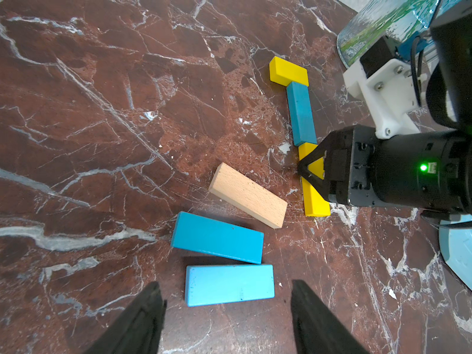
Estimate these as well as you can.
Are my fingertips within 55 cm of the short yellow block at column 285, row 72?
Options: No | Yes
Yes
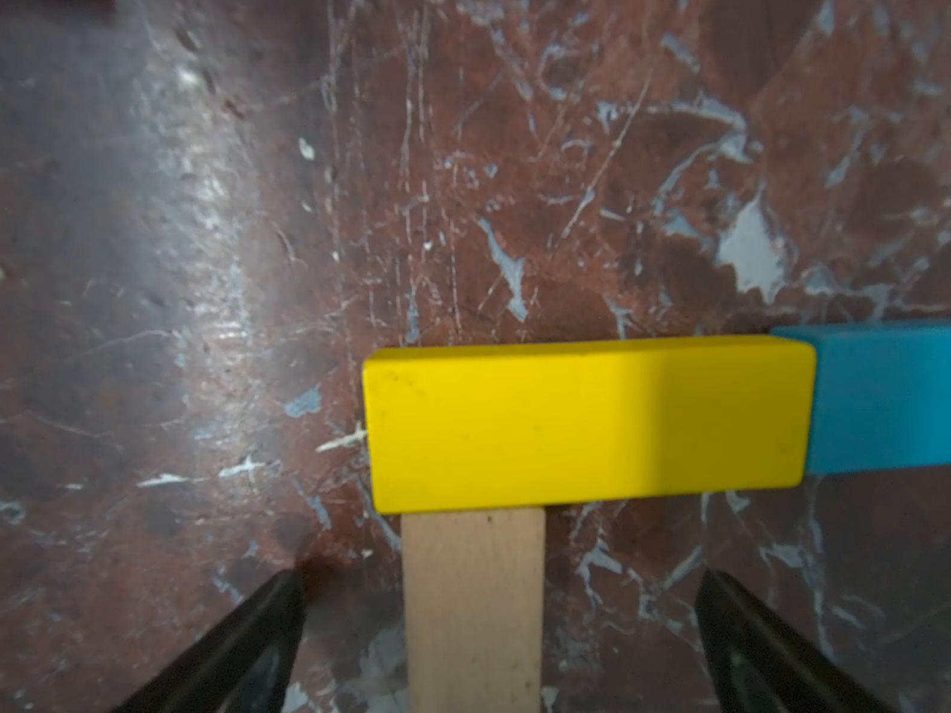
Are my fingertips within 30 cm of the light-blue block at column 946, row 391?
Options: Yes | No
Yes
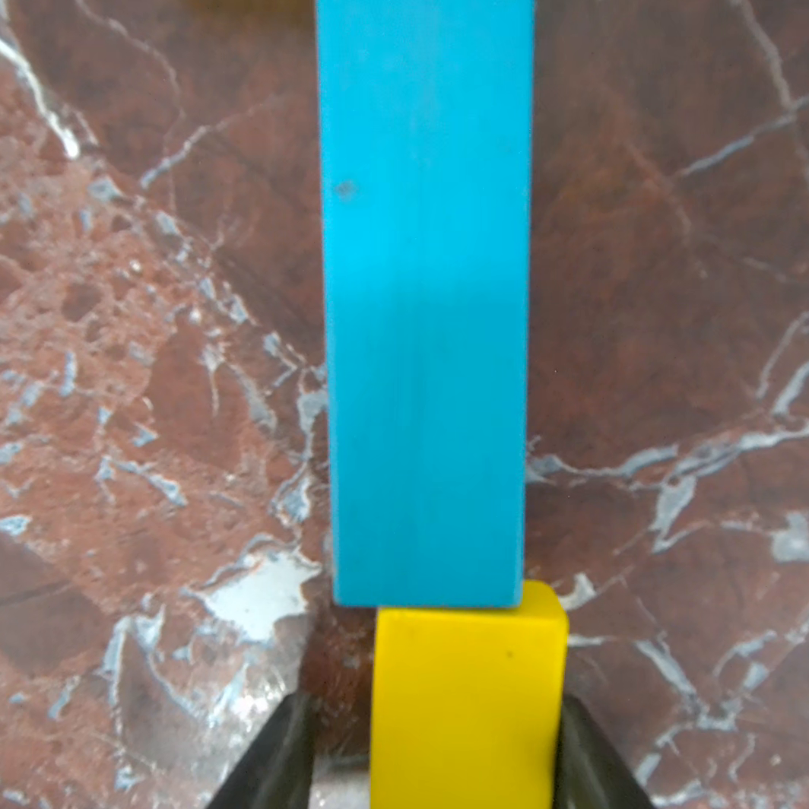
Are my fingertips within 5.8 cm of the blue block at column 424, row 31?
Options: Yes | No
No
